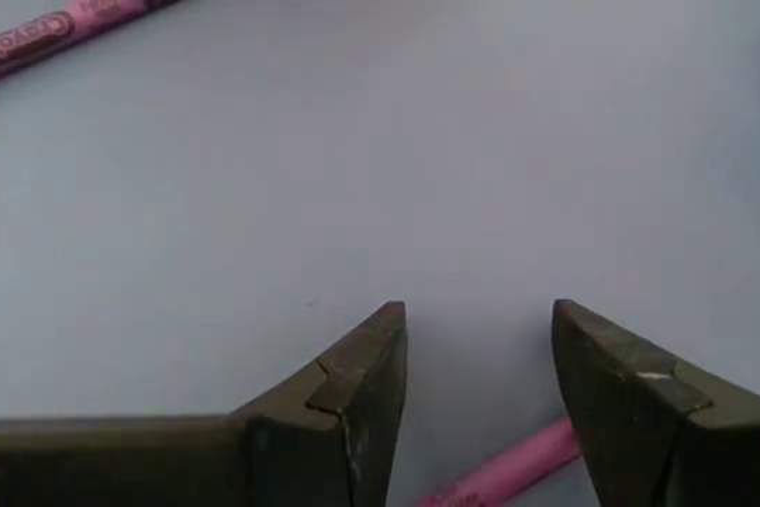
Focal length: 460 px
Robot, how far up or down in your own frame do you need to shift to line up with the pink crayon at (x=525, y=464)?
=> In the gripper's frame, the pink crayon at (x=525, y=464) sits relative to its pointing line, up or down, at 0.8 inches down.
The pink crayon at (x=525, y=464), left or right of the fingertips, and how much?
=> The sideways correction needed to align the end effector with the pink crayon at (x=525, y=464) is 0.3 inches right.
